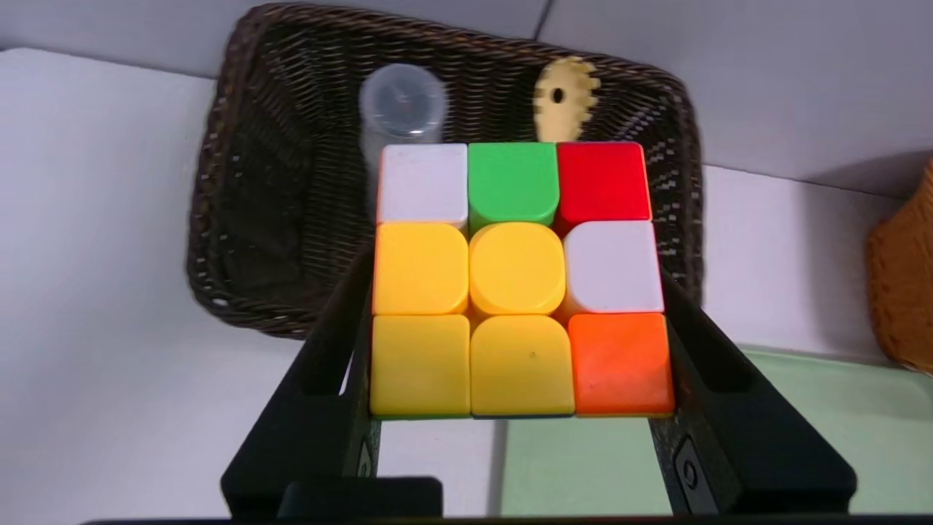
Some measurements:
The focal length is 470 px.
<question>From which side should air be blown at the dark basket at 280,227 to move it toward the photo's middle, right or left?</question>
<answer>Left</answer>
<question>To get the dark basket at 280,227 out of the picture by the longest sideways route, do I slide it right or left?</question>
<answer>Right</answer>
